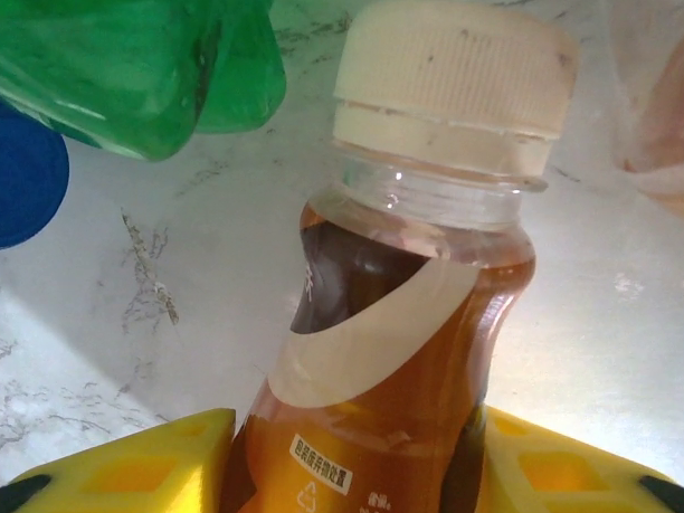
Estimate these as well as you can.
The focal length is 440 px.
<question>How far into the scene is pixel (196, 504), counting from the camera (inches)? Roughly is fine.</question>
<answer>Roughly 3 in.</answer>
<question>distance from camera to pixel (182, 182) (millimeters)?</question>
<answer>Roughly 109 mm.</answer>
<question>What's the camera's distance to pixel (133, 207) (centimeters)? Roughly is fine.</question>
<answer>Roughly 12 cm.</answer>
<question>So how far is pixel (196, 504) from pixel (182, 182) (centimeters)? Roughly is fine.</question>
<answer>Roughly 7 cm.</answer>
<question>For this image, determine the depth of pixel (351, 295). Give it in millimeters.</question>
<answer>Roughly 61 mm.</answer>
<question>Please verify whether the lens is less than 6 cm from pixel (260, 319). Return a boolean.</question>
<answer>False</answer>
